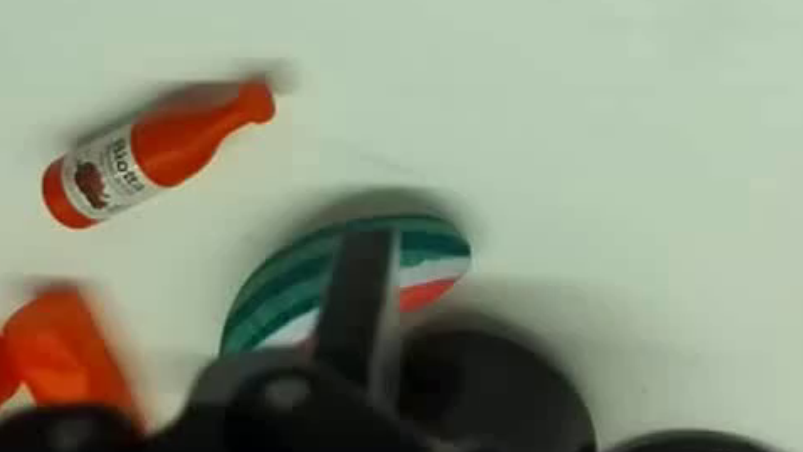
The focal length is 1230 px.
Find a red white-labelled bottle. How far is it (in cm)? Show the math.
Position in the image: (155, 150)
Opposite edges: (45, 205), (273, 97)
Span in pixels = √((273 - 45)² + (205 - 97)²) = 252 px
Physical span ≈ 11.1 cm
Distance from the camera = focal length · physical span / span in pixels = 1230 · 11.1 / 252 = 54.2 cm
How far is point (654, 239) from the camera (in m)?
0.52
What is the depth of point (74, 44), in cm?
52.5
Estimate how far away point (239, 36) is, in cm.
50.9
